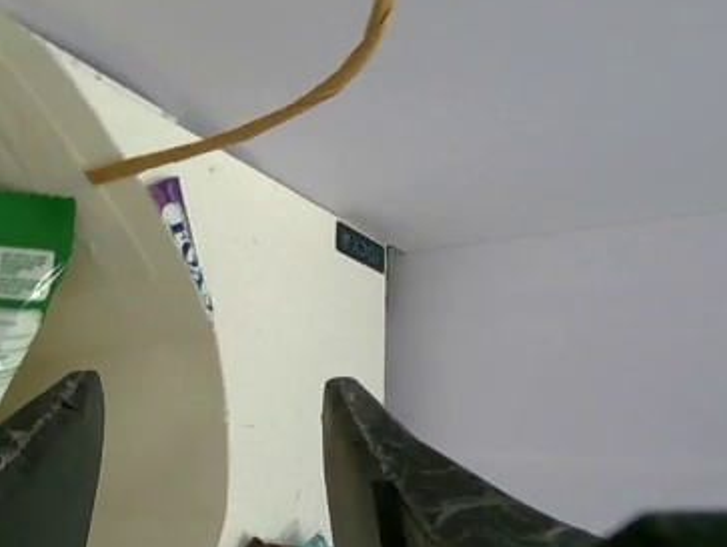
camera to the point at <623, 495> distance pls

about 0.812 m

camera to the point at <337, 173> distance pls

about 0.751 m

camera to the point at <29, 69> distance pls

about 0.199 m

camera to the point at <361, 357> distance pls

about 0.860 m

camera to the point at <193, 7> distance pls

about 0.500 m

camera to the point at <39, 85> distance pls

about 0.202 m

